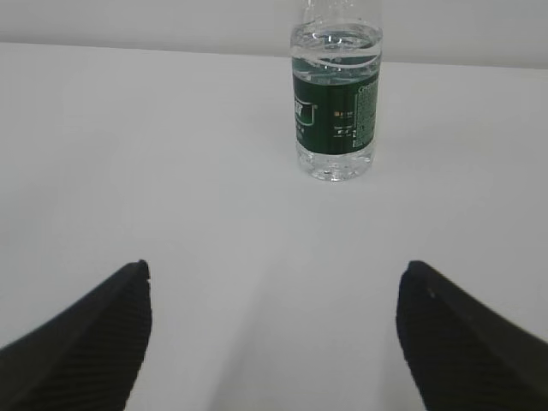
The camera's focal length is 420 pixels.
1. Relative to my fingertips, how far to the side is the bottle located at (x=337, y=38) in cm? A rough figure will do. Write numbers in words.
Four centimetres to the right
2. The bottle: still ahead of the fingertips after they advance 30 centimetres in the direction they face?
No
